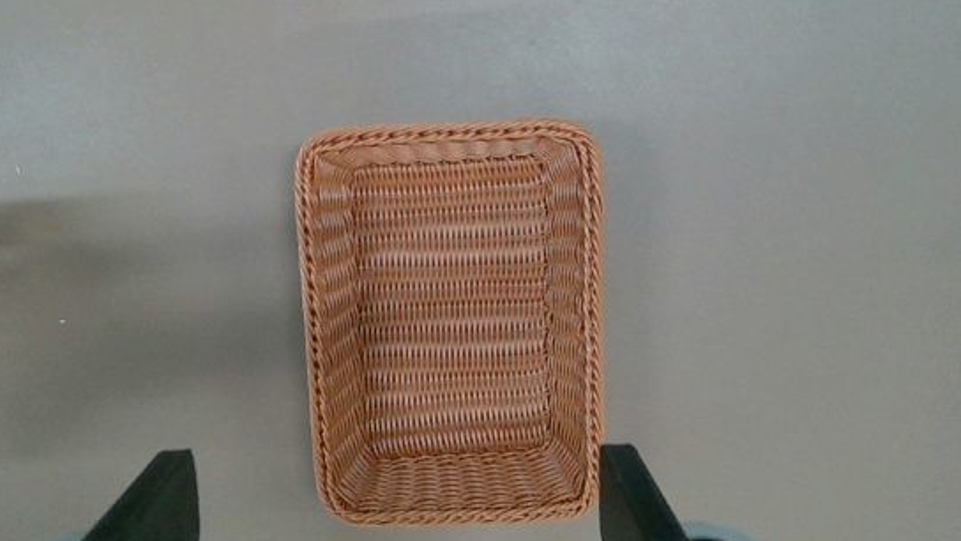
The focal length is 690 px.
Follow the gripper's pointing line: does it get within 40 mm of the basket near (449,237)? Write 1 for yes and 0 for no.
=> 1
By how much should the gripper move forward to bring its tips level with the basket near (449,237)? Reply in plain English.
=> 441 mm or so.
